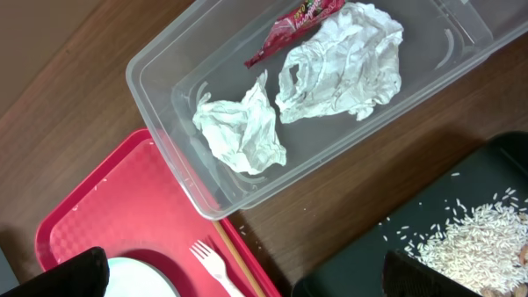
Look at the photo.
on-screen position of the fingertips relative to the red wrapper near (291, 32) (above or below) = below
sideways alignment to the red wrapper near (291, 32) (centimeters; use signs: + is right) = 5.0
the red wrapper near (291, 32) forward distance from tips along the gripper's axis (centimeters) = 27.4
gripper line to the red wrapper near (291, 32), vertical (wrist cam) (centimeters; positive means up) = 6.7
